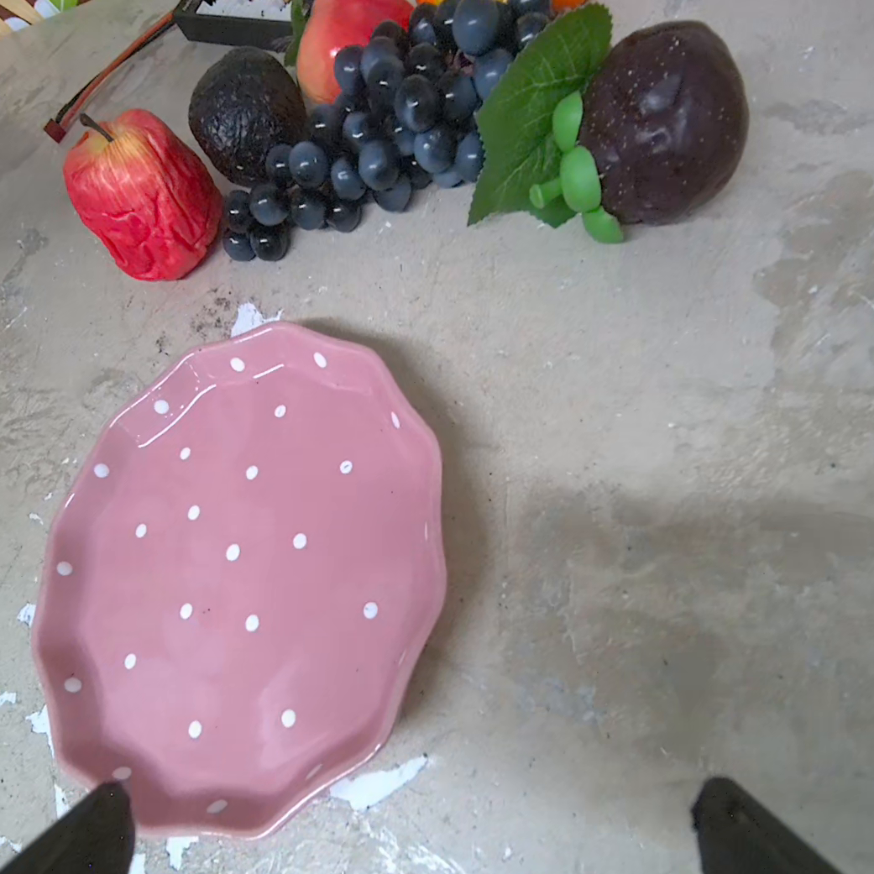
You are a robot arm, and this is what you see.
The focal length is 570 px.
[request] Lateral offset direction of the dark brown fruit located at (665, 98) relative to the TCP: left or right?
[reply] Right
[request] Sideways distance, fingertips to the pink polka-dot fruit bowl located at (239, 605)? Report lengths in centimetres. Round it.
[reply] Left by 7cm
[request] Is the fingertip distance to the red apple located at (138, 182) shorter than 58cm? True or false?
[reply] True
